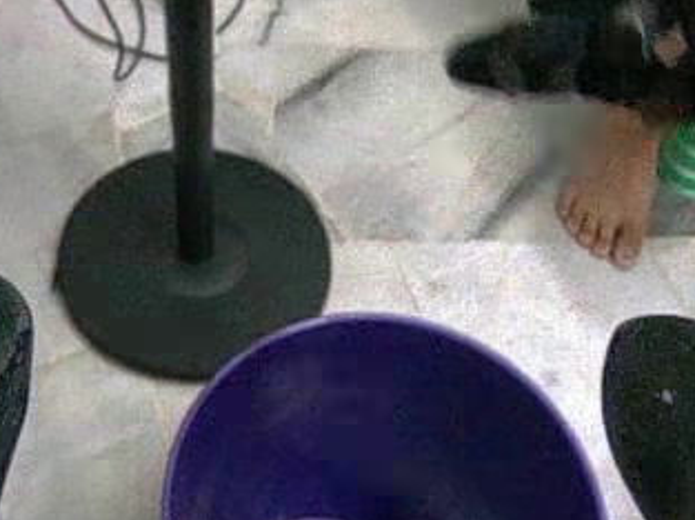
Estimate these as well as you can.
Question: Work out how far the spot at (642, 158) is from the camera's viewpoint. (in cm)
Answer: Somewhere near 102.8 centimeters.

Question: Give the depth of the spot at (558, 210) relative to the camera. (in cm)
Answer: About 106.2 centimeters.

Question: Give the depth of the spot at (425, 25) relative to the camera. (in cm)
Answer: Looks like 118.7 centimeters.

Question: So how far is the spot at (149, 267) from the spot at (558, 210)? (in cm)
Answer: About 47.0 centimeters apart.

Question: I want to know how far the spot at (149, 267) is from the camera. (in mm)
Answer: 904 millimeters or so.

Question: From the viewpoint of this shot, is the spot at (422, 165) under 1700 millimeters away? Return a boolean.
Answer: true

